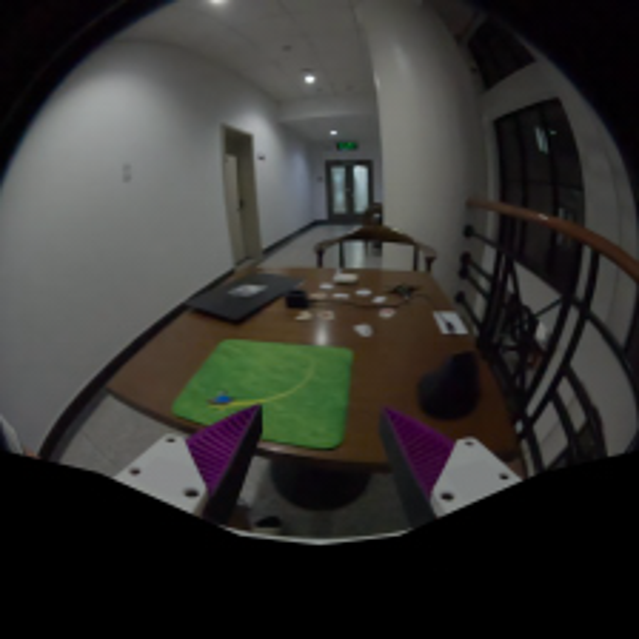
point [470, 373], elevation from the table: 6 centimetres
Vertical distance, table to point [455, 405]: 2 centimetres
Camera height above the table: 27 centimetres
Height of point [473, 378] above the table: 5 centimetres
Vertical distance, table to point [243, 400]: 0 centimetres
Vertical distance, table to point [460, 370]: 7 centimetres
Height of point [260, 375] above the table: 0 centimetres
